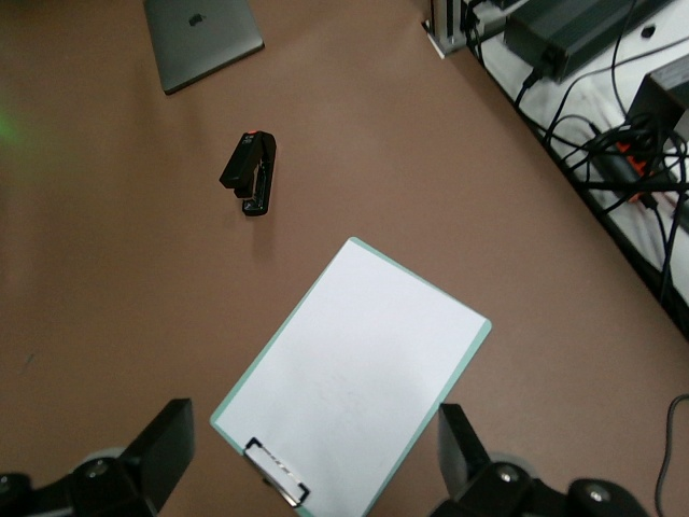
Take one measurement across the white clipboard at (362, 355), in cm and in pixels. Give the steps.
Physical size: about 30.4 cm
Edge pixels: (275, 486), (416, 276)
Size in pixels = sqrt((416 - 275)^2 + (486 - 276)^2) = 253 px
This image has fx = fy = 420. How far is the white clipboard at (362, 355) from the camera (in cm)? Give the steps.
Depth = focal length * physical size / size in pixels = 420 * 30.4 / 253 = 50.5 cm
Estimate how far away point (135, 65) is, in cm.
84.8
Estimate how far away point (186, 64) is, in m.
0.794
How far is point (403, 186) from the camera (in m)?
0.598
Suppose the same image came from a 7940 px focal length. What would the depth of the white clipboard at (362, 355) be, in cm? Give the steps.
Depth = focal length * physical size / size in pixels = 7940 * 30.4 / 253 = 954.1 cm
